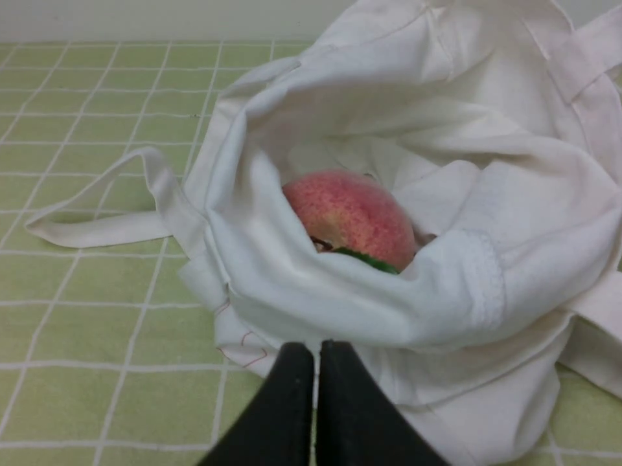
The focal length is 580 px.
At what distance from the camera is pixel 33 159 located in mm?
422

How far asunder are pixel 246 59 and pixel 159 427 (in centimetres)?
37.4

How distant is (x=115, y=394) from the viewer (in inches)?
10.71

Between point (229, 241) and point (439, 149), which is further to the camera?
point (439, 149)

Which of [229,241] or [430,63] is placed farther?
[430,63]

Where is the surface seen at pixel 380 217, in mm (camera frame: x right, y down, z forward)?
(30, -7, 253)

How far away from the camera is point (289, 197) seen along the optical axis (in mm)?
261

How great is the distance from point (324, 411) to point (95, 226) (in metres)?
0.292

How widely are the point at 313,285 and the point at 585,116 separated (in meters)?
0.167

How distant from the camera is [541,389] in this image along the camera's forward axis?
0.242 metres

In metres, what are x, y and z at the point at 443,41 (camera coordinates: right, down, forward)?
(0.073, -0.106, 0.325)

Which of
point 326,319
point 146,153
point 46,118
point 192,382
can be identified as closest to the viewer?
point 326,319

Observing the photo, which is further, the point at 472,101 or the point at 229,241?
the point at 472,101

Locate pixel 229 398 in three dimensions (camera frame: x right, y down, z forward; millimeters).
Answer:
(-38, 77, 270)

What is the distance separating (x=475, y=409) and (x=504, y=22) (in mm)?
204

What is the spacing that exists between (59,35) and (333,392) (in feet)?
1.888

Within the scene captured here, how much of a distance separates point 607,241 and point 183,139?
12.03 inches

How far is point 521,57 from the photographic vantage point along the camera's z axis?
32.0cm

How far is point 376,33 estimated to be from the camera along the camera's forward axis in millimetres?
305

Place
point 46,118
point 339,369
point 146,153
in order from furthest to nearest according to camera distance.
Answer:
point 46,118, point 146,153, point 339,369

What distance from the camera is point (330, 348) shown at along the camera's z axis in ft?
0.363

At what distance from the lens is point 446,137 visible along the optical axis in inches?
14.36

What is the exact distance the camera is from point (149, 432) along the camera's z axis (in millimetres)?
257
